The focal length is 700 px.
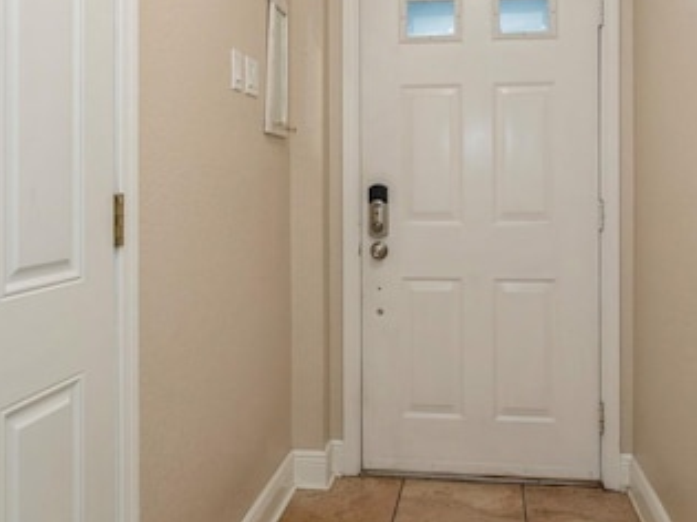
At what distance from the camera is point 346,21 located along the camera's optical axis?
2.70 metres

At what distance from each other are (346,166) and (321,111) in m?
0.24

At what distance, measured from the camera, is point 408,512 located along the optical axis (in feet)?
8.50

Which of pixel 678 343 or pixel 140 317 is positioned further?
pixel 678 343

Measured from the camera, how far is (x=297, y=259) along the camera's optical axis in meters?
2.73

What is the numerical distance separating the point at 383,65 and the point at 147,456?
173cm

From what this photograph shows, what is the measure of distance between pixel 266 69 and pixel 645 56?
1.34 metres

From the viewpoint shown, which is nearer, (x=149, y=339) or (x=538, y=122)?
(x=149, y=339)

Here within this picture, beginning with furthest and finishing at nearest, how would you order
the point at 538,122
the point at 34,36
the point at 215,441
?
the point at 538,122 > the point at 215,441 > the point at 34,36

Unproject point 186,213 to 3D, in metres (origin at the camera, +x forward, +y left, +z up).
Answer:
(1.76, 0.40, 0.12)

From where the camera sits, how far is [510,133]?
2.67 meters

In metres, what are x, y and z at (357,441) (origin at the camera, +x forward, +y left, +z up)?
(2.90, -0.04, -0.71)

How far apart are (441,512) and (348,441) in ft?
1.58

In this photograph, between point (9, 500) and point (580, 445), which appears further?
point (580, 445)

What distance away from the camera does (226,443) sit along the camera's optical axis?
2108 millimetres

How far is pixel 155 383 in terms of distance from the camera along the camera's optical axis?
5.42 ft

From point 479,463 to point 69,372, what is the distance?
192cm

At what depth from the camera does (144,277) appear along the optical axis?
1.56 metres

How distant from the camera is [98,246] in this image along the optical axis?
1.40m

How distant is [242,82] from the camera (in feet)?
6.90

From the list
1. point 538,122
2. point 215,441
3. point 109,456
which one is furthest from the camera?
point 538,122

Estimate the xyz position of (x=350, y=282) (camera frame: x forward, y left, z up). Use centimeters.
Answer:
(282, -1, -8)

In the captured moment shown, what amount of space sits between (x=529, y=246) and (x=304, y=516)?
50.5 inches
